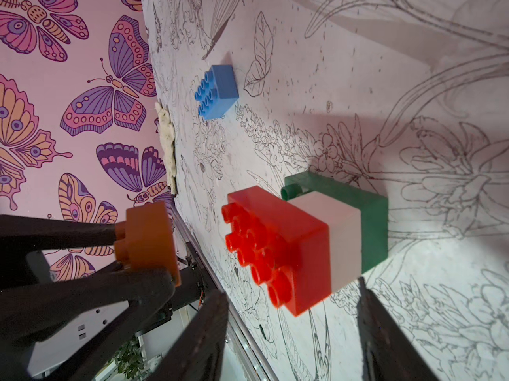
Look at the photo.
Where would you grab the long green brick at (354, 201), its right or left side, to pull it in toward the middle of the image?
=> Left
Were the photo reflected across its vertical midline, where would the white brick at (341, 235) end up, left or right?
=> Left
